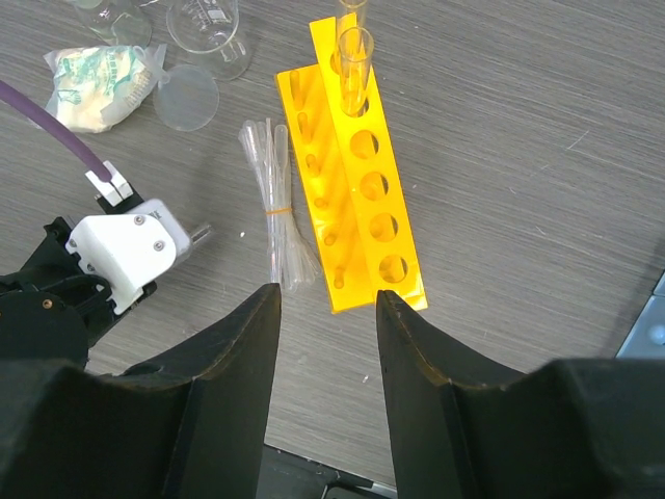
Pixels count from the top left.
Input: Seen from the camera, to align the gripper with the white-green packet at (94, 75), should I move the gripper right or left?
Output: left
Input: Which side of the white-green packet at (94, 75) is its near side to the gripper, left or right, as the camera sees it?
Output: right
